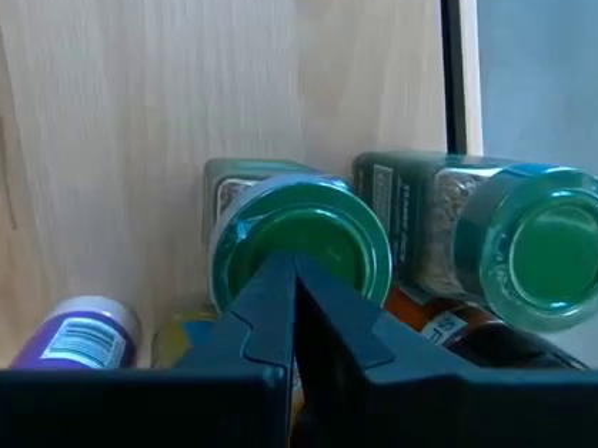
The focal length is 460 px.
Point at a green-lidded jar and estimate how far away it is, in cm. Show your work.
Pixel: (299, 213)
Edge pixels: (211, 243), (385, 236)
Size in pixels = sqrt((385 - 211)^2 + (243 - 236)^2) = 174 px
Physical size: about 4.2 cm
Depth = focal length * physical size / size in pixels = 460 * 4.2 / 174 = 11.1 cm
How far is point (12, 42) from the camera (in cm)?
19.1
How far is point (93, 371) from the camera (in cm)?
3.5
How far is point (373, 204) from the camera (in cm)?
18.5
